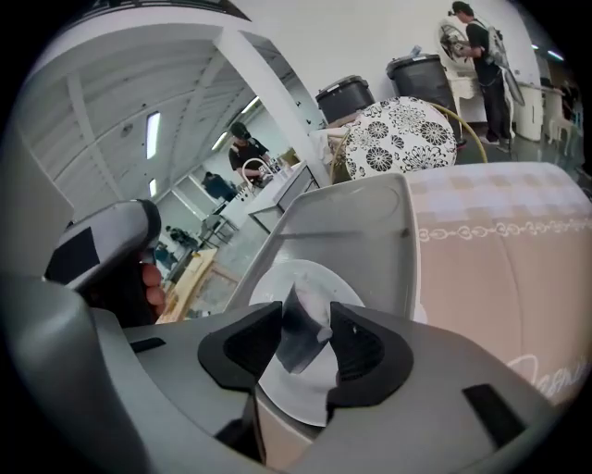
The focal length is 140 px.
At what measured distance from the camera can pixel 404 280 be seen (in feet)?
0.331

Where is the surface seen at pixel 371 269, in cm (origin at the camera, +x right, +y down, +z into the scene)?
(6.9, 3.4, 12.6)

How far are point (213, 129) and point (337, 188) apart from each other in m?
4.918

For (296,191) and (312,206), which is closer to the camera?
(312,206)

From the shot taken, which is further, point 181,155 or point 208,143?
point 208,143

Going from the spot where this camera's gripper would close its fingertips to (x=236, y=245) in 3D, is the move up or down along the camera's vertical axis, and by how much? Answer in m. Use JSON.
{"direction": "down", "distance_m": 0.181}

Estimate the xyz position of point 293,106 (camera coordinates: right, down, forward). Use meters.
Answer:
(-0.077, -1.371, 1.186)

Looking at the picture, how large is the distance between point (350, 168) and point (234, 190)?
4.243 meters

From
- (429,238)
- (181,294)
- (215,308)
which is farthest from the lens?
(215,308)

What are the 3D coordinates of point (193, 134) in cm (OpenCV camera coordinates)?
(-275.3, -258.2, 260.6)

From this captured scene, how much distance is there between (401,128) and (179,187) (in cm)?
568.6

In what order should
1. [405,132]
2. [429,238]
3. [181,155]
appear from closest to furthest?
[429,238] → [405,132] → [181,155]

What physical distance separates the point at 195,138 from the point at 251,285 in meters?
4.689

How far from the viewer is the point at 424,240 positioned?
12.6 centimetres

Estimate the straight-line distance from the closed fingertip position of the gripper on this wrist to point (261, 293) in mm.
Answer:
83

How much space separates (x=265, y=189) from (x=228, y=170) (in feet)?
15.022

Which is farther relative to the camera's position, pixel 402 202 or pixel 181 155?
pixel 181 155

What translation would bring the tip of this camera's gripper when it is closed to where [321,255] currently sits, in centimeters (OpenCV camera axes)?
(3.3, -2.7, 6.9)

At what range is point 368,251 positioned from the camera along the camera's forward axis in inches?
5.52

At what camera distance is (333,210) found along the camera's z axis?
0.218 metres

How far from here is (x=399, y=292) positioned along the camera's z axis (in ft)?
0.323

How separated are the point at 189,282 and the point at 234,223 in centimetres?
261.5

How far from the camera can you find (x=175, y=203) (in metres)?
3.651

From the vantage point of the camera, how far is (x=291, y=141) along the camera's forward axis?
1.403 meters

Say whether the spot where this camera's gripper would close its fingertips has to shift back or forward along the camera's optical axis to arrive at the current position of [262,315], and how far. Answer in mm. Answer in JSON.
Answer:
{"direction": "back", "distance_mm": 31}

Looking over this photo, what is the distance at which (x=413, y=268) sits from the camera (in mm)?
99

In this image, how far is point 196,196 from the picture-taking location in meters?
4.113
